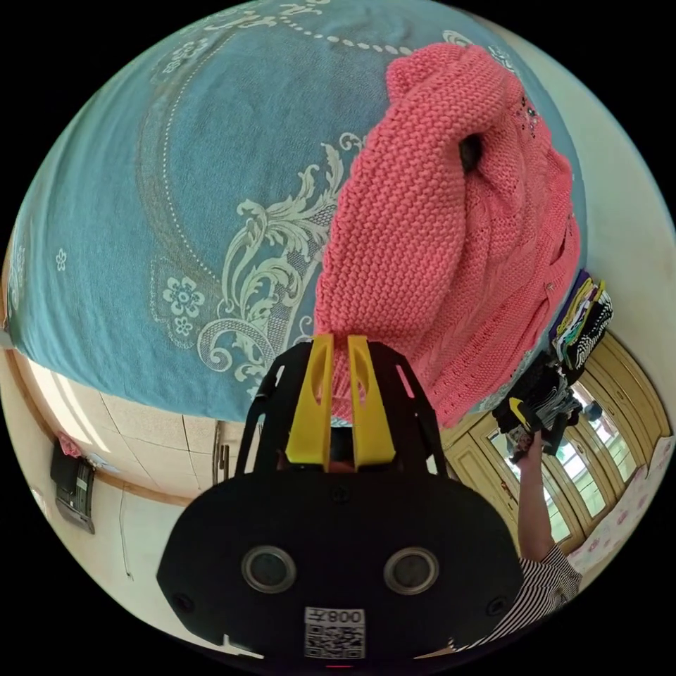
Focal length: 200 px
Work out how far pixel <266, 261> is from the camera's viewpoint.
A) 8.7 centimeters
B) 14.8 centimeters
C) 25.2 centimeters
B
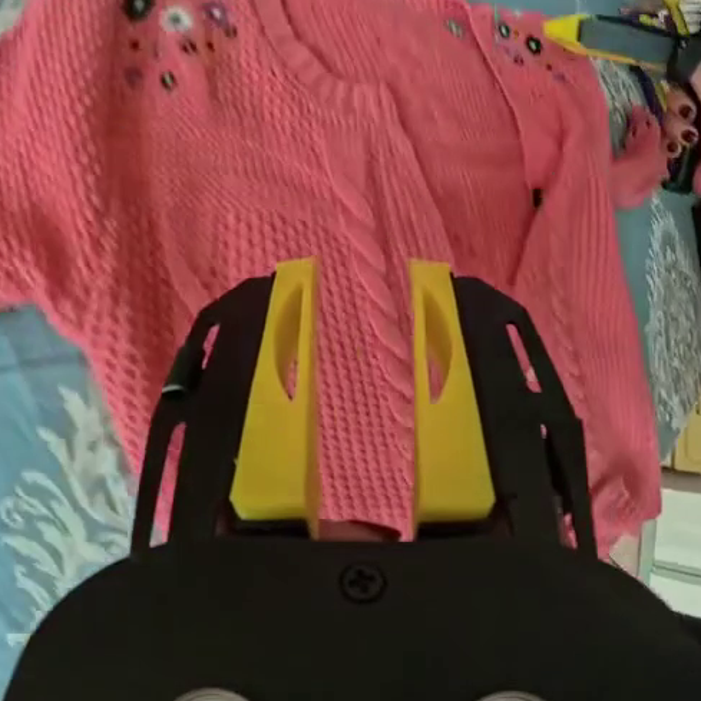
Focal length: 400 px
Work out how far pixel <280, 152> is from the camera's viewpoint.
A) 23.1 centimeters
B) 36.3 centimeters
A
